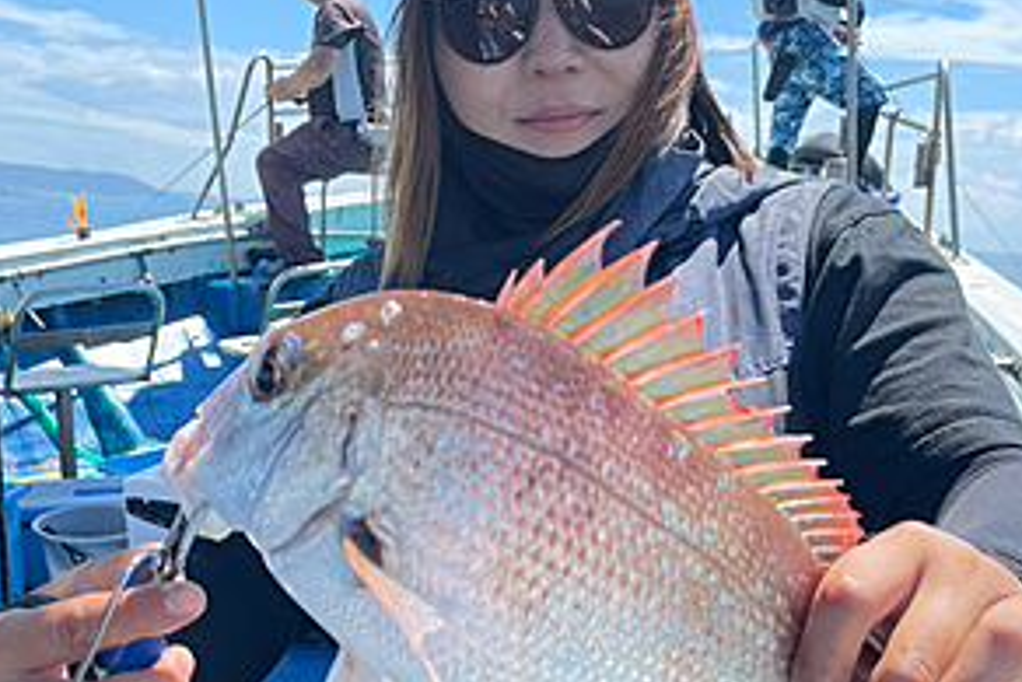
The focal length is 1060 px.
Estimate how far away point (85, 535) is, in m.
2.996
